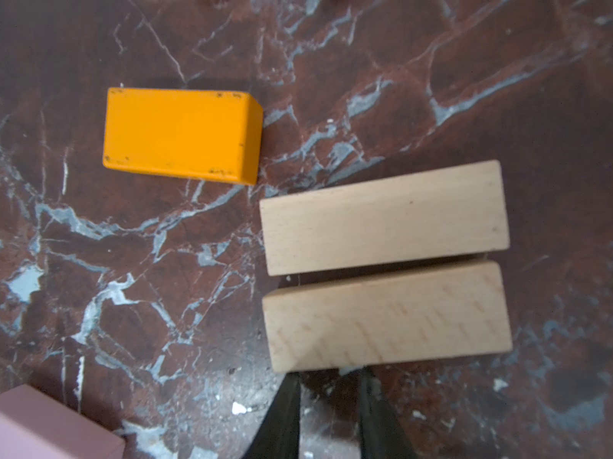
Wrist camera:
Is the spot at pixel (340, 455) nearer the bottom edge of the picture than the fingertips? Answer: Yes.
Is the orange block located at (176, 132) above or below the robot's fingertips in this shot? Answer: Above.
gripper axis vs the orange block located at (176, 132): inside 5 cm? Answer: No.
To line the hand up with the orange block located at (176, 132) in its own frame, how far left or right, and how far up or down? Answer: Left: 5.3 cm, then up: 7.5 cm.
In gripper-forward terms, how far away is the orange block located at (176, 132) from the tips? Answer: 3.8 cm.
